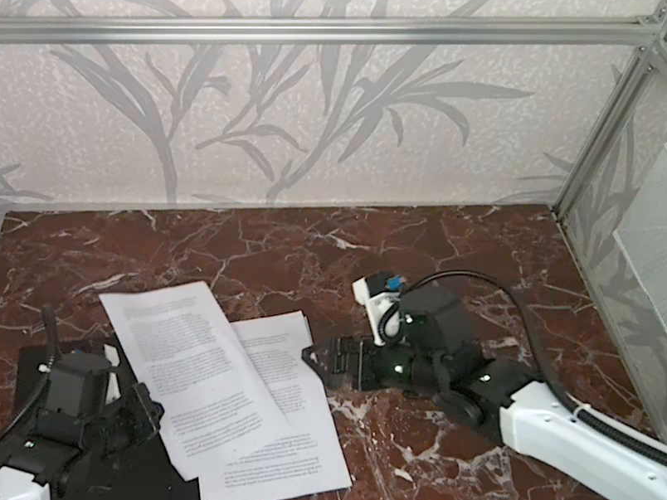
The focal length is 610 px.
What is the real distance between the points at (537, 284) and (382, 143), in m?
0.39
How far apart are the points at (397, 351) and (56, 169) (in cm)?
78.5
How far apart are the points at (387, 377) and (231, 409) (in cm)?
28.5
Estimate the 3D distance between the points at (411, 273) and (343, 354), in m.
0.45
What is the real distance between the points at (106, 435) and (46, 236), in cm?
59.0
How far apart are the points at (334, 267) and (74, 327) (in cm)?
48.4
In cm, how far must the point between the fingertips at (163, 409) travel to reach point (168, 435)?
3.8
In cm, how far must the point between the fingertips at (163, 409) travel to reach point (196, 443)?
6.9
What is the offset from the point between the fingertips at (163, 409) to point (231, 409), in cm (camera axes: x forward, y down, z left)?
6.9, 1.7, -9.4
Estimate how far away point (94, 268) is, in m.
1.15
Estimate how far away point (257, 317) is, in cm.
108.3
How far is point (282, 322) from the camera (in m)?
1.08
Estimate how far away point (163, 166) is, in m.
1.21
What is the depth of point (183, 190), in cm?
125.4
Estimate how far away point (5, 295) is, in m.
1.11
